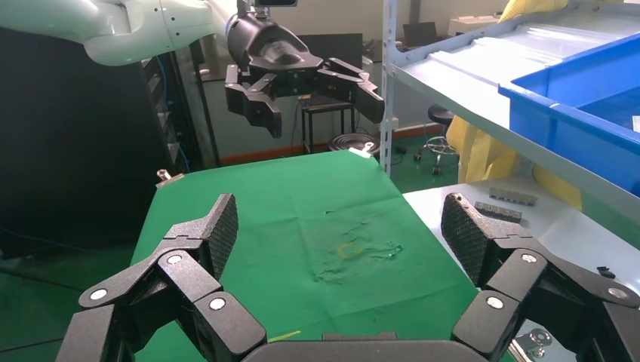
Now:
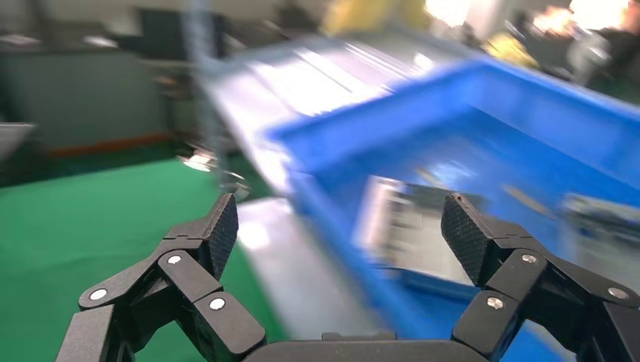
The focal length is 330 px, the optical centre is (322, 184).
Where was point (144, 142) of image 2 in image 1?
[282, 154]
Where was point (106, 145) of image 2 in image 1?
[252, 156]
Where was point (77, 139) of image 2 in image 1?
[232, 149]
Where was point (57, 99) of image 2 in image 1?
[222, 116]
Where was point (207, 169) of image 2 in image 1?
[371, 156]
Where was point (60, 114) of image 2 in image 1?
[222, 129]
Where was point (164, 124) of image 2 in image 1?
[299, 137]
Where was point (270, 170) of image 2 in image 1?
[494, 120]
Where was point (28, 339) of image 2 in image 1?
[260, 270]
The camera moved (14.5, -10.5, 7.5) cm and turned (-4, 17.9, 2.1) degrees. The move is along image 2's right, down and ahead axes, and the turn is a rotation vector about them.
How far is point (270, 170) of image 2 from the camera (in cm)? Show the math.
Same point in image 1: (494, 120)
Lens distortion: small
Corrected for the turn = (494, 120) rotated by (4, -17.9, -2.1) degrees = (377, 99)
Disparity in x = 377 - 270 = 107 px
Pixels from centre = 377 - 322 = 55 px
Depth = (focal length × move right - pixels from centre × move ahead) / disparity = (330 × 14.5 - 55 × 7.5) / 107 = (4785 - 412.5) / 107 = 4372.5 / 107 = 40.9 cm
